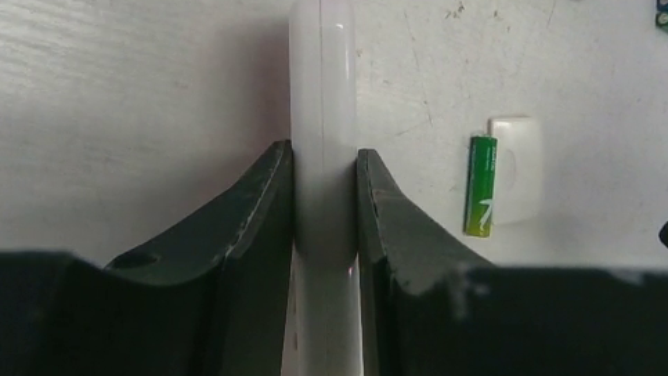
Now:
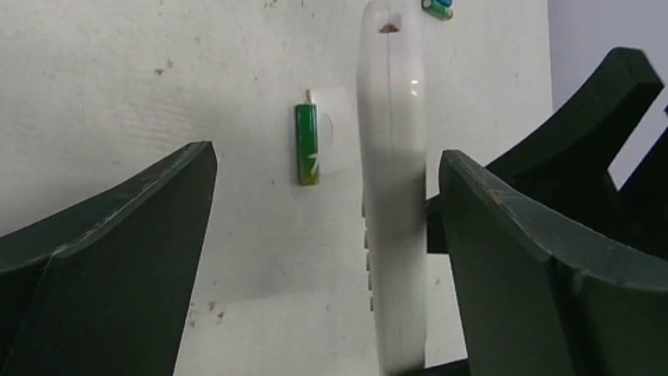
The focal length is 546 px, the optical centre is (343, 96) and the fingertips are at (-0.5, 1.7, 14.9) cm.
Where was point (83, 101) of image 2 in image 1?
[216, 117]
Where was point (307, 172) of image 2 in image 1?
[476, 220]
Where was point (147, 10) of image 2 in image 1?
[301, 15]
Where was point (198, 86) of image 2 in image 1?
[353, 106]
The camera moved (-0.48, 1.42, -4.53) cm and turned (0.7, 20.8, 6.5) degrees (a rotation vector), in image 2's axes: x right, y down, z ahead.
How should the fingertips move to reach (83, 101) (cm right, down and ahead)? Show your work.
Same point in image 1: (216, 117)
Lens distortion: small
Corrected for the turn = (216, 117) rotated by (-0.7, -20.8, -6.5) degrees = (-19, 157)
Disparity in x = -19 − 83 = -102 px
Pixels from centre = -19 − 343 = -362 px
Depth = (focal length × move right − pixels from centre × move ahead) / disparity = (546 × (-0.48) − (-362) × (-4.53)) / (-102) = (-262.08 − 1639.86) / (-102) = -1901.94 / (-102) = 18.6 cm
Right of the camera = (x − centre x) × depth / focal length = (83 − 343) × 18.6 / 546 = -8.9 cm
Down from the camera = (y − centre y) × depth / focal length = (101 − 96) × 18.6 / 546 = 0.2 cm
Offset = (right, down, depth) − fingertips = (-8.9, 0.2, 18.6) − (-0.5, 1.7, 14.9) = (-8.4, -1.5, 3.7) cm
Between the fingers? no
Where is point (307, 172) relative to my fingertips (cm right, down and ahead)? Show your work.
Same point in image 1: (476, 220)
Lens distortion: small
Corrected for the turn = (476, 220) rotated by (-0.7, -20.8, -6.5) degrees = (289, 220)
Disparity in y = 220 − 172 = 48 px
Pixels from centre = 220 − 96 = 124 px
Depth = (focal length × move down − pixels from centre × move ahead) / disparity = (546 × 1.42 − 124 × (-4.53)) / 48 = (775.32 − (-561.72)) / 48 = 1337.04 / 48 = 27.9 cm
Right of the camera = (x − centre x) × depth / focal length = (307 − 343) × 27.9 / 546 = -1.8 cm
Down from the camera = (y − centre y) × depth / focal length = (172 − 96) × 27.9 / 546 = 3.9 cm
Offset = (right, down, depth) − fingertips = (-1.8, 3.9, 27.9) − (-0.5, 1.7, 14.9) = (-1.3, 2.2, 13.0) cm
Between the fingers? no
